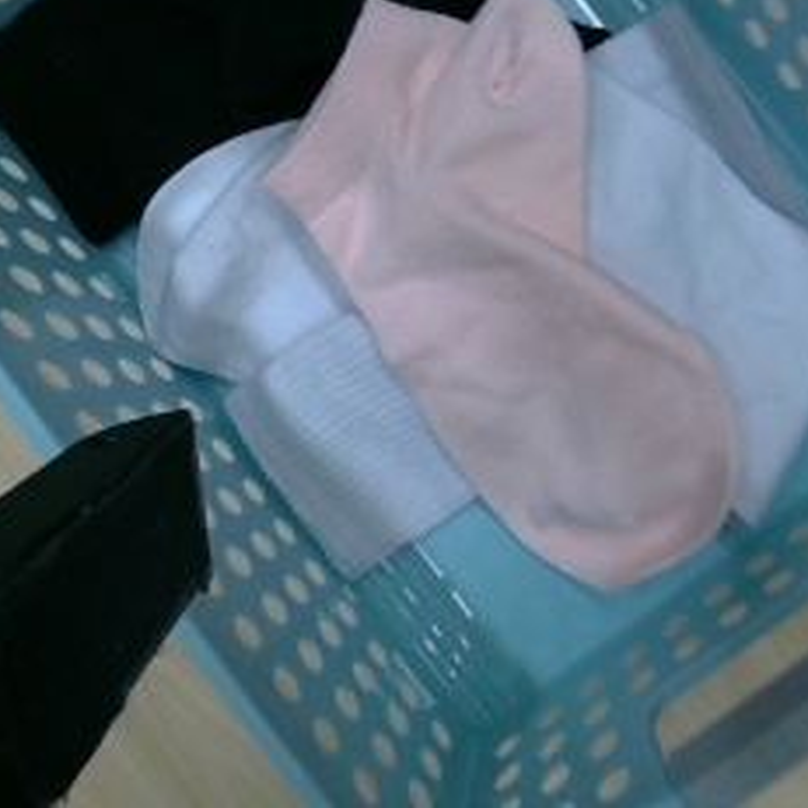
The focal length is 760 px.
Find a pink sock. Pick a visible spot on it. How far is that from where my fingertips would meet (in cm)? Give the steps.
Where the fingertips would meet: pixel (566, 432), depth ~ 11.2 cm
Pink sock: pixel (428, 176), depth ~ 19.9 cm
Forward = object depth - fingertip depth = 19.9 - 11.2 = 8.7 cm
Right of the fingertips ~ -2.9 cm
Down from the fingertips ~ -6.2 cm
Straight-line distance = sqrt(forward**2 + right**2 + down**2) = sqrt(8.7**2 + (-2.9)**2 + (-6.2)**2) = 11.1 cm
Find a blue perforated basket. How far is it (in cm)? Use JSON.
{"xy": [449, 680], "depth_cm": 23.7}
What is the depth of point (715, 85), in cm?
22.3
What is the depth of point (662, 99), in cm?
21.9
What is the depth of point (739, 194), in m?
0.214
